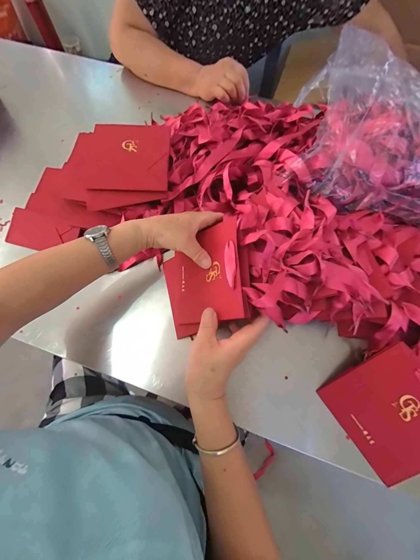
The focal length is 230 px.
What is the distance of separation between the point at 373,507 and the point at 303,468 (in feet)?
1.411

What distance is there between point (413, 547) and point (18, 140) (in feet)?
6.232

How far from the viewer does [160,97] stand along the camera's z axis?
0.587 meters

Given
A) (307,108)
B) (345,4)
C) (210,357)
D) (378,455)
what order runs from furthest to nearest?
1. (345,4)
2. (307,108)
3. (378,455)
4. (210,357)

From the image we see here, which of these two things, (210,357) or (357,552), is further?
(357,552)

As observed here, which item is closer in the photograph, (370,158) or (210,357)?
(210,357)

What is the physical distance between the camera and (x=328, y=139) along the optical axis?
0.336 m

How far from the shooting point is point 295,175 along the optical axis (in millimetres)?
370

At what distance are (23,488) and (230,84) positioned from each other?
691mm

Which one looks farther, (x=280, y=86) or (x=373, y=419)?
(x=280, y=86)

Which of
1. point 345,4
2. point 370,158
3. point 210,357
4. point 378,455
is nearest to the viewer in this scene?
point 210,357

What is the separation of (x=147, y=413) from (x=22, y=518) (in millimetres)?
237

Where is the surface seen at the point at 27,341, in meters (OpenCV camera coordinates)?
(-0.302, 0.101, 0.383)

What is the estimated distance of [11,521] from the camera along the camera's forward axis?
165mm

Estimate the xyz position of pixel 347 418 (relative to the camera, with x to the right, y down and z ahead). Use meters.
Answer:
(0.198, 0.200, 0.333)

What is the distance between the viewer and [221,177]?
0.413 meters

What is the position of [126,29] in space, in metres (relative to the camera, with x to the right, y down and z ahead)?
(-0.191, -0.575, 0.530)

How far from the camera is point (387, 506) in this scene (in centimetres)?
100.6

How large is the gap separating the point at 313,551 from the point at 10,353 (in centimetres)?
149.0

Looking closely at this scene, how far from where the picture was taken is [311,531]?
2.936 ft

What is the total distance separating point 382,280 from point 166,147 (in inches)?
16.05

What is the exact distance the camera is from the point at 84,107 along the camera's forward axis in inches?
27.20

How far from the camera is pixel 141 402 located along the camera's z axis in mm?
424
